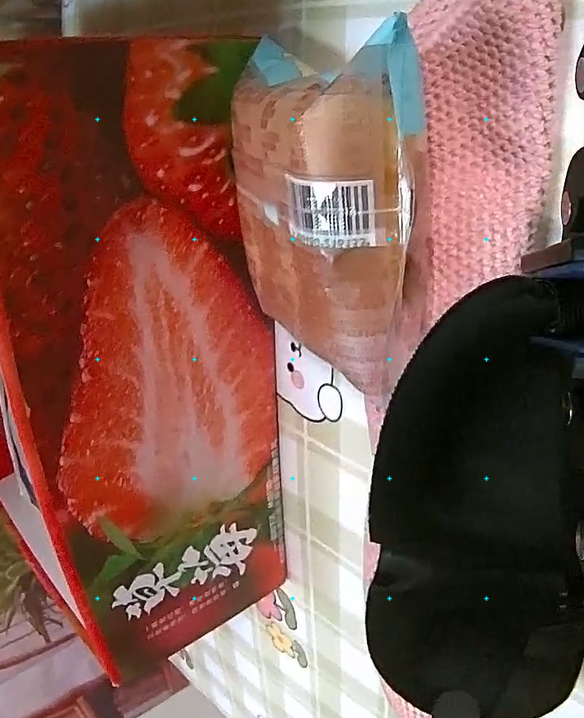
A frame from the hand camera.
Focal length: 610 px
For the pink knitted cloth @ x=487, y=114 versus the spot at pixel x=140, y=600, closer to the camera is the pink knitted cloth @ x=487, y=114.
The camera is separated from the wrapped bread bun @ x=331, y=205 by 16.7 cm.
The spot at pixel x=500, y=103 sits 16.1 cm from the camera.
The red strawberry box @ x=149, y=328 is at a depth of 24.4 cm.
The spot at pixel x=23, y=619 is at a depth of 70.3 cm.
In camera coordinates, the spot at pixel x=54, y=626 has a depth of 74.9 cm.
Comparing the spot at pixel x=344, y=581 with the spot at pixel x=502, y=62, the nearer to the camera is the spot at pixel x=502, y=62.
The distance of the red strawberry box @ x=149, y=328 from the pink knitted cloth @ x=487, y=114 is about 15.1 cm.
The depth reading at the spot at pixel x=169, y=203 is 22.9 cm.
